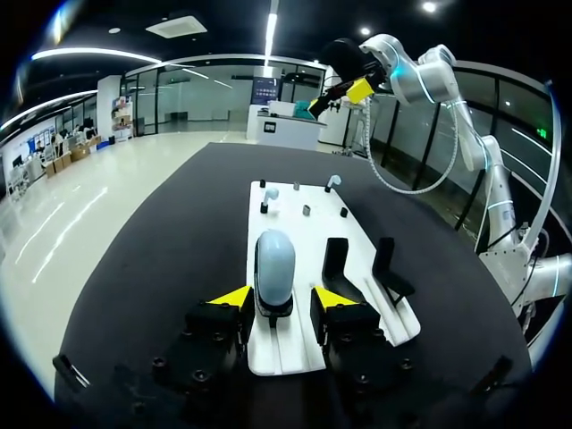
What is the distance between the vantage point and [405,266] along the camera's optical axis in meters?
0.21

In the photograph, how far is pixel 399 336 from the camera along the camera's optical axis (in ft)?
0.40

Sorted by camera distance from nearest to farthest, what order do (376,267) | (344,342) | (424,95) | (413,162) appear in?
(344,342)
(376,267)
(424,95)
(413,162)

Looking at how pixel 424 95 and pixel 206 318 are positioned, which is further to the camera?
pixel 424 95

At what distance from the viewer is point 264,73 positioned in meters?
3.56

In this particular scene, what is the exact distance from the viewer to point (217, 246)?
20.0cm

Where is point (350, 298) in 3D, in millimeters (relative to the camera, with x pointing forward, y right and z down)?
(131, 48, 63)

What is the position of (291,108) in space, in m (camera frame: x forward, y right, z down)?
(2.532, 0.048, -1.665)

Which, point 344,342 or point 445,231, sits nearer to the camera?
point 344,342

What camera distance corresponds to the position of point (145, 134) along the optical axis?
3910 millimetres

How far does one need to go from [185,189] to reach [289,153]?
377 millimetres

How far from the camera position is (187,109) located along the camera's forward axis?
3917 mm

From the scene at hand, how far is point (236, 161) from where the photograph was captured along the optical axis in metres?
0.46

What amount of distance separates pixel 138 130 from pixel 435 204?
7098mm

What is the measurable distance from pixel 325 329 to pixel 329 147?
15.166 ft

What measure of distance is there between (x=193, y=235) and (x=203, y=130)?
17.065 ft

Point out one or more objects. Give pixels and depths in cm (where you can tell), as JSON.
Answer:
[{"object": "earbuds", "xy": [271, 193], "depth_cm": 24.0}, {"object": "white board", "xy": [299, 201]}, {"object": "pale-blue earbud case", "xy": [273, 267], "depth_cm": 10.7}]

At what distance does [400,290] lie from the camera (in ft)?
0.45
